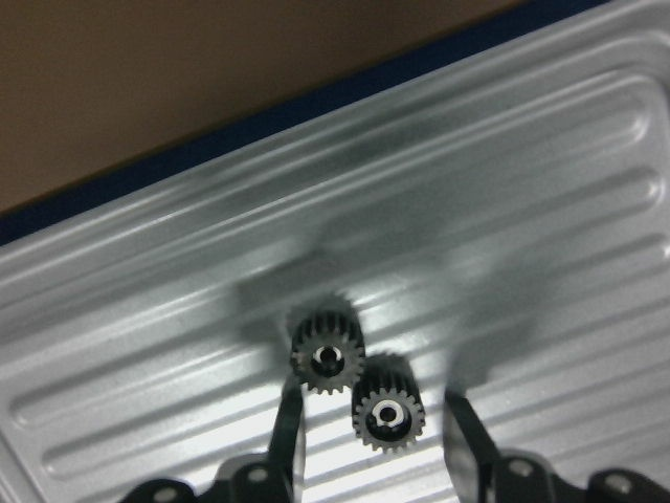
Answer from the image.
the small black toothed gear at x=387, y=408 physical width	2cm
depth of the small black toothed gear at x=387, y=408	14cm
